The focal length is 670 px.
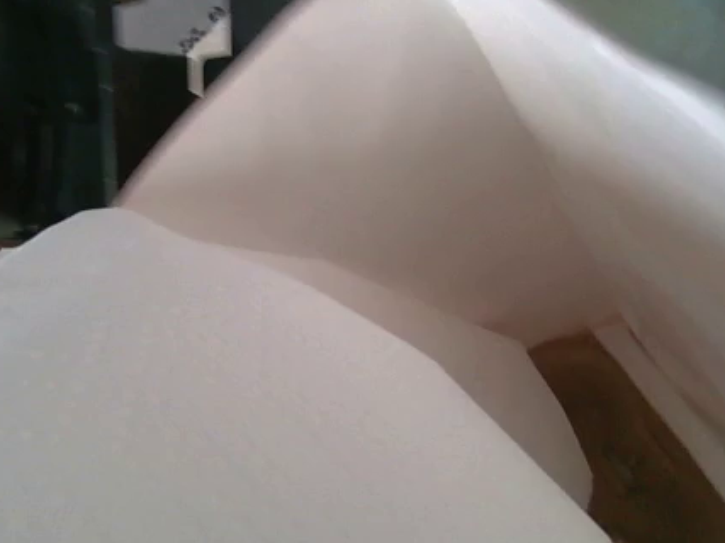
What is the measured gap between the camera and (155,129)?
0.115 meters

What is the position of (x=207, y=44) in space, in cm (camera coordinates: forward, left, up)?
(49.4, 11.6, 17.0)

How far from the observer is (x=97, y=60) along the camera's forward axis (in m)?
0.108

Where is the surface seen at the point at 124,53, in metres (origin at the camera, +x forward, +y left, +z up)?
(0.109, 0.040, 0.037)

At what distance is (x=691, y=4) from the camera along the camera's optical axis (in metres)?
0.352

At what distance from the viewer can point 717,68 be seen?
13.23 inches

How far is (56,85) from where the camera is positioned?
11.8cm

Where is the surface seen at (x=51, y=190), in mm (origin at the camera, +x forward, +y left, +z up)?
(125, 60, 16)

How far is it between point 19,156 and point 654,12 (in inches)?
13.36

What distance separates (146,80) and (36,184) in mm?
32

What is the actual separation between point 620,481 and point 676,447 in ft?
0.087

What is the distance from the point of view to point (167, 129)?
0.116 meters

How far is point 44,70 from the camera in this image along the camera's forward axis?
11.9cm

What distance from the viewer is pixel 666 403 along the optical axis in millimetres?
279

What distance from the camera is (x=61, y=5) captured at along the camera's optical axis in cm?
11.3

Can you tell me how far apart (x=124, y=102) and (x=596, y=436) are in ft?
0.824
